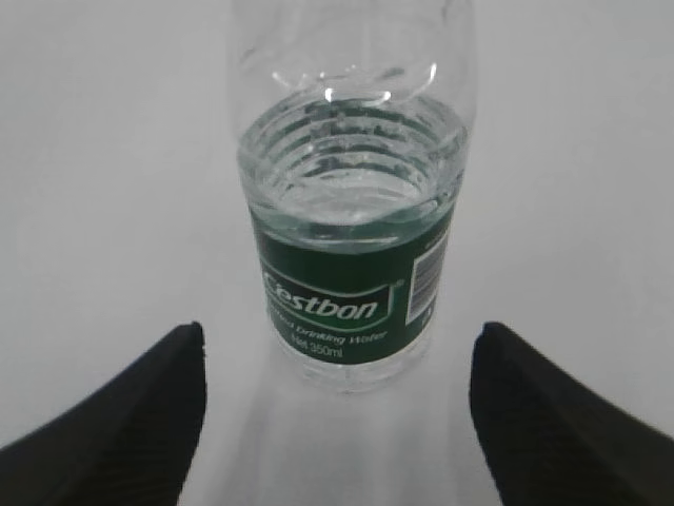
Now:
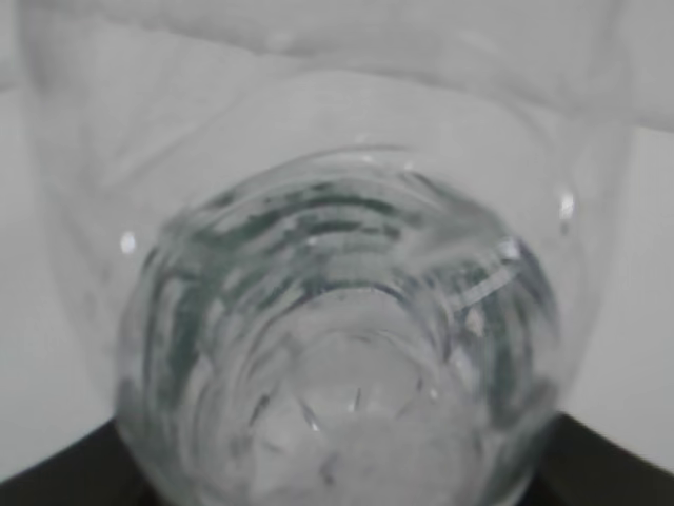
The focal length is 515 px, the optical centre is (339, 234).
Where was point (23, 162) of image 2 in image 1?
out of view
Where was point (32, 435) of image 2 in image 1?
out of view
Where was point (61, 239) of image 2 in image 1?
out of view
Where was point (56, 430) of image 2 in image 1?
out of view
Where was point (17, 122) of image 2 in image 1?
out of view
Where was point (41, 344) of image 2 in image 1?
out of view
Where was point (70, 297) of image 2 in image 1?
out of view
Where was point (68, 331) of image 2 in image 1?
out of view
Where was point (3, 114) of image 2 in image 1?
out of view
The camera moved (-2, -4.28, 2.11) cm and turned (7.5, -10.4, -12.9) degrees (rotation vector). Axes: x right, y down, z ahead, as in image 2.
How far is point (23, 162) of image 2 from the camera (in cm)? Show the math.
Same point in image 1: out of view, so can't triangulate
Depth by eye: about 36.3 cm
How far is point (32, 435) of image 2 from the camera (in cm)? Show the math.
Same point in image 1: out of view, so can't triangulate
Depth by eye: about 20.6 cm
